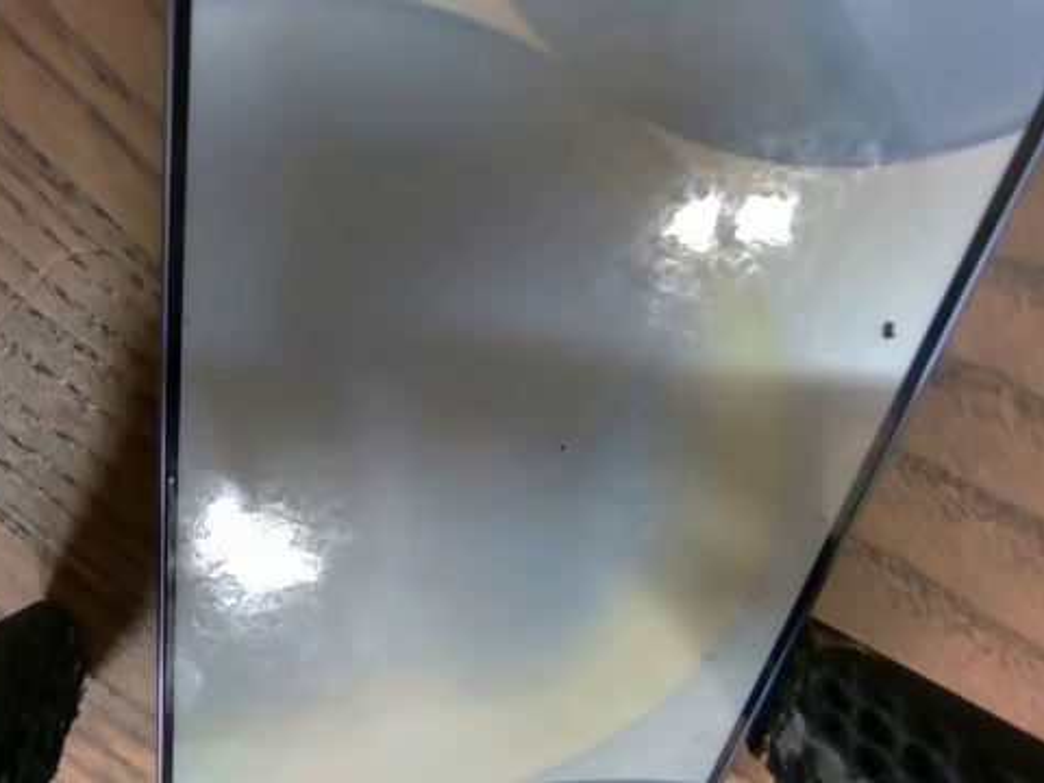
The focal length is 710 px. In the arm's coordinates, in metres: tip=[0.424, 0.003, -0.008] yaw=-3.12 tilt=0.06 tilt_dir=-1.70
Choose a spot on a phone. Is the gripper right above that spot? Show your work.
Phone: pixel (583, 235)
Going straight down, the gripper lands at: (417, 629)
Error right in the picture ≈ 0.017 m
Error up in the picture ≈ 0.055 m
Picture right, in the arm's axes = (cos(yaw), sin(yaw)) = (cos(-3.12), sin(-3.12)) = (-1.000, -0.022)
Picture up, in the arm's axes = (-sin(yaw), cos(yaw)) = (0.022, -1.000)
Move = error right × picture right + error up × picture up = 0.017 × (-1.000, -0.022) + 0.055 × (0.022, -1.000) = (-0.016, -0.055) m
Goal = tip + move = (0.424, 0.003) + (-0.016, -0.055) = (0.408, -0.052) m
Length of the move = √((-0.016)² + (-0.055)²) = 0.057 m
Lined up (within 0.02 m)? 0.057 ≥ 0.02, so no
